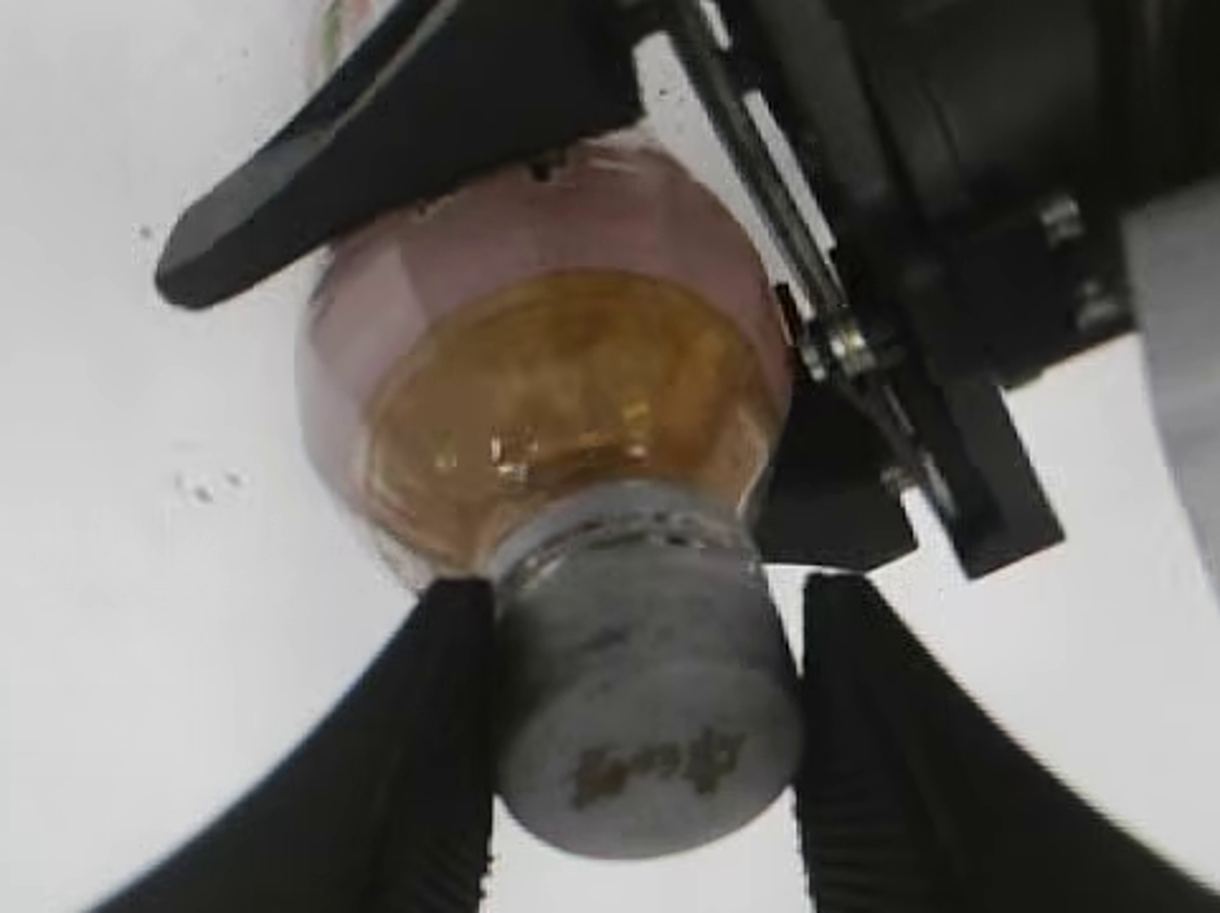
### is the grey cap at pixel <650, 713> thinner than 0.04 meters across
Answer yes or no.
yes

